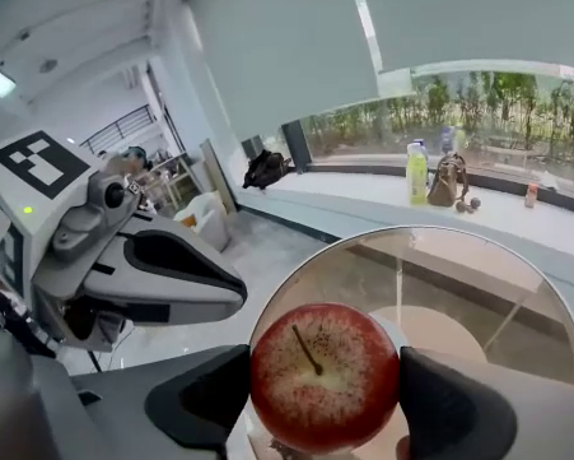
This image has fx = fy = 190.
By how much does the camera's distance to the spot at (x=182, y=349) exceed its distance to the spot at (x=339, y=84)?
20.8 centimeters
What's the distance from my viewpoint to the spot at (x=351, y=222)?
108.5 centimeters
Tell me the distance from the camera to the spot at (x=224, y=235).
205.6 centimeters
